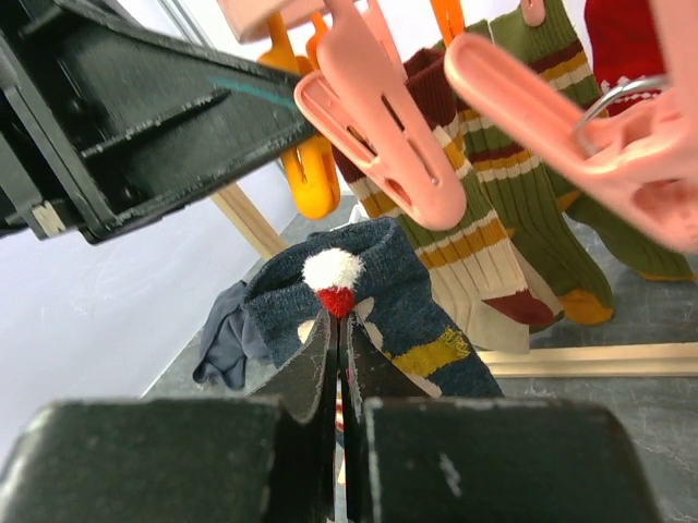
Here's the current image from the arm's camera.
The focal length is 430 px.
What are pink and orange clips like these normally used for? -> They are normally used to hold laundry in place while it hangs to dry.
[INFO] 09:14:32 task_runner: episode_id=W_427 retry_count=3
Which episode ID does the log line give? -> The episode ID in the log line is W_427.
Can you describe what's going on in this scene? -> A dark two-fingered gripper is reaching toward a dark blue knitted sock in the middle of the view. Striped socks in green, cream, yellow and maroon hang from pink and orange clips above a grey floor. Light wooden bars and another piece of dark fabric can be seen in the background.
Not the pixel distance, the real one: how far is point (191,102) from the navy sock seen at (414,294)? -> Roughly 10.1 centimetres in a straight line.
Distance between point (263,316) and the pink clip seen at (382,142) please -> ~7.5 centimetres
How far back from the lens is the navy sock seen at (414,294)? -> The depth is 15.9 centimetres.
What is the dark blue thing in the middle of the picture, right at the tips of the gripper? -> It is a dark blue knitted sock with a fluffy white and red decoration on it.
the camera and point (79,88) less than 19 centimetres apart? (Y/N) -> Y
